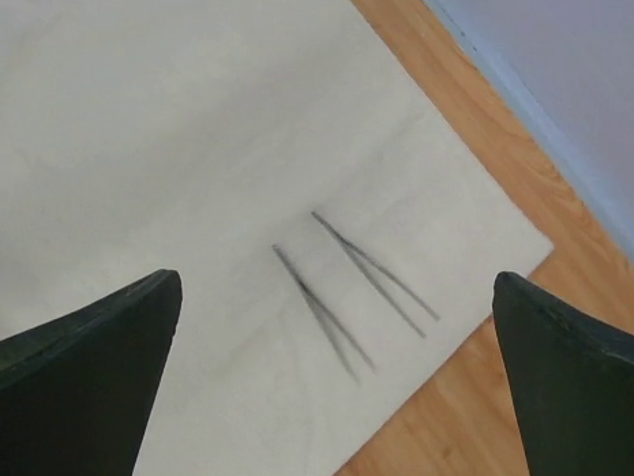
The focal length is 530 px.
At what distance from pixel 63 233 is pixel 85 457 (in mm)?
327

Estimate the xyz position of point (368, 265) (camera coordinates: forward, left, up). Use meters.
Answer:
(0.440, -0.044, -0.022)

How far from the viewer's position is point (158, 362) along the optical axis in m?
0.14

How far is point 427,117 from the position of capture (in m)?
0.47

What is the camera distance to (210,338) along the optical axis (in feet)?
1.33

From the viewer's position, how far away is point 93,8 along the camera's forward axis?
427 mm

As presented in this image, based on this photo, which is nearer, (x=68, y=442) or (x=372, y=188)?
(x=68, y=442)

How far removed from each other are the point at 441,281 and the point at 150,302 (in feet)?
1.15

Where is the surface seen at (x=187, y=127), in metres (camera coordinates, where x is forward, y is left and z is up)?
(0.427, 0.102, 0.088)

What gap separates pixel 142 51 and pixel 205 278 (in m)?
0.19

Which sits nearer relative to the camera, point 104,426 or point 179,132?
point 104,426

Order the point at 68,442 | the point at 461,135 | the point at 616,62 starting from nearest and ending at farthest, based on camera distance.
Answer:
the point at 68,442
the point at 616,62
the point at 461,135

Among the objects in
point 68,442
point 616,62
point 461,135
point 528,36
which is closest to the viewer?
point 68,442

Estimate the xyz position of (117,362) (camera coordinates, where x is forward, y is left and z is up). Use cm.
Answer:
(11.7, 4.2, -2.6)

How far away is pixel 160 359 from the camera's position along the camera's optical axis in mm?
142

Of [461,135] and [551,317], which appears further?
[461,135]

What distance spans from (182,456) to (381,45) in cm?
37.5

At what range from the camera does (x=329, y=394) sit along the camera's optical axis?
418 mm

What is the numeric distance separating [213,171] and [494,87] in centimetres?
27.7

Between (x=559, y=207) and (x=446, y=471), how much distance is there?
0.26 meters

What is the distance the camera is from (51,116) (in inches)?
16.06

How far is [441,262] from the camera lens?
1.489ft

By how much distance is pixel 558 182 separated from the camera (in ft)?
1.62
